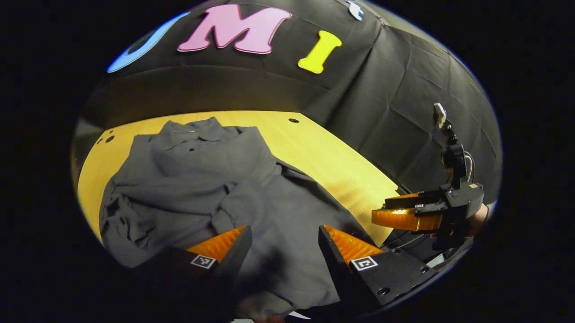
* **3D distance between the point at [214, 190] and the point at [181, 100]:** 508mm
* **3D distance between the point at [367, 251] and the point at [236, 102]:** 680mm
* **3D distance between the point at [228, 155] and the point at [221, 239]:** 234mm
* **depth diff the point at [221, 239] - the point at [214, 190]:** -99mm
